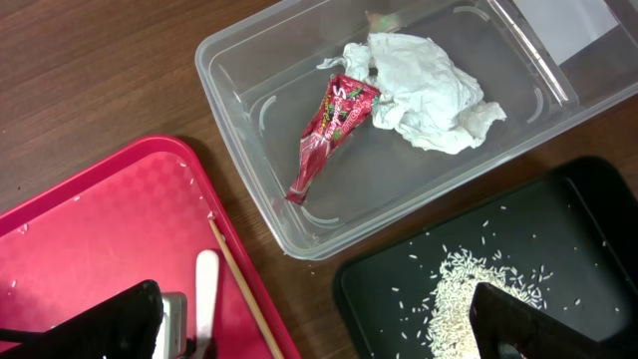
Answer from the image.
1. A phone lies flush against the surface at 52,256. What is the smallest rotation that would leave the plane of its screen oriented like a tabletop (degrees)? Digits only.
1
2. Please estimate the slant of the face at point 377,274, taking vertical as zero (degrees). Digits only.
89
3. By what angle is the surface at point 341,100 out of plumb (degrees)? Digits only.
80
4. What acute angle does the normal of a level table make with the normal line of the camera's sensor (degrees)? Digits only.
11
